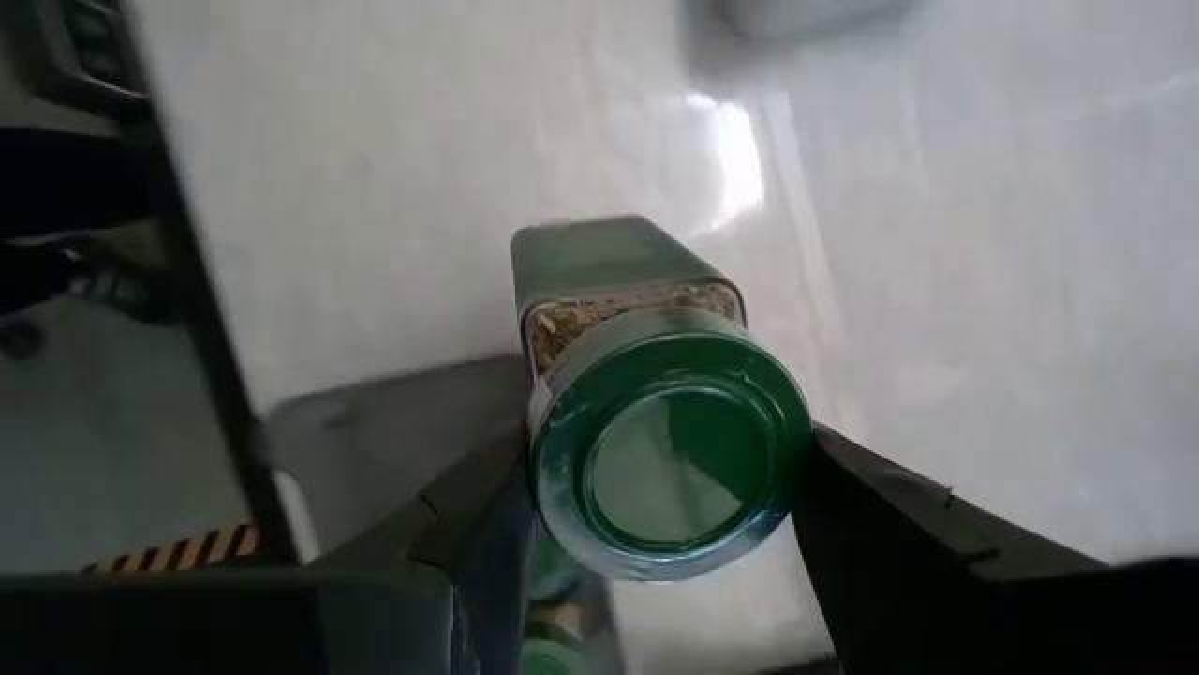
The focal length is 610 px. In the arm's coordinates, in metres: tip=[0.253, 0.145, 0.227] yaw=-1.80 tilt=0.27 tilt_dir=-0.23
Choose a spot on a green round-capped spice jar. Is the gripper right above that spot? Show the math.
Green round-capped spice jar: pixel (637, 357)
Spot straight below the gripper: (664, 445)
Error right in the image ≈ -0.005 m
Error up in the image ≈ 0.017 m
Image right, in the arm's axes = (cos(yaw), sin(yaw)) = (cos(-1.80), sin(-1.80)) = (-0.227, -0.974)
Image up, in the arm's axes = (-sin(yaw), cos(yaw)) = (0.974, -0.227)
Move = error right × image right + error up × image up = -0.005 × (-0.227, -0.974) + 0.017 × (0.974, -0.227) = (0.018, 0.001) m
New position = tip + move = (0.253, 0.145) + (0.018, 0.001) = (0.271, 0.146) m
Length of the move = √(0.018² + 0.001²) = 0.018 m
Lined up (within 0.02 m)? 0.018 < 0.02, so yes
